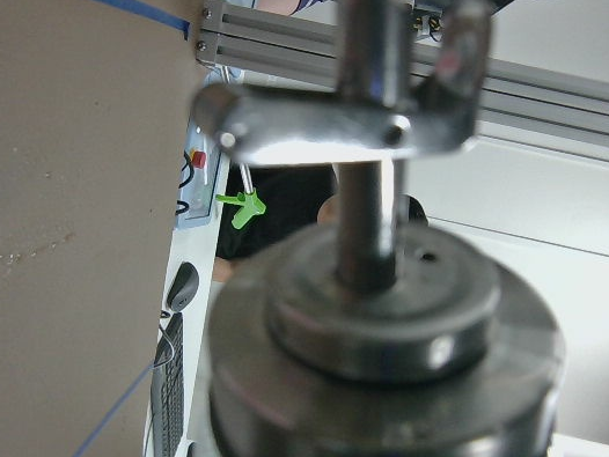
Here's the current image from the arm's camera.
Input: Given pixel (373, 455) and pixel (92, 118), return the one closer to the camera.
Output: Pixel (373, 455)
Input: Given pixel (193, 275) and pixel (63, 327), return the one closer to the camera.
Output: Pixel (63, 327)
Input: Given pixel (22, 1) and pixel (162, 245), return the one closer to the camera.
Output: Pixel (22, 1)
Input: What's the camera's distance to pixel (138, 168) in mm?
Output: 490 mm
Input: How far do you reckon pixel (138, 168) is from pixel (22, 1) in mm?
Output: 219 mm
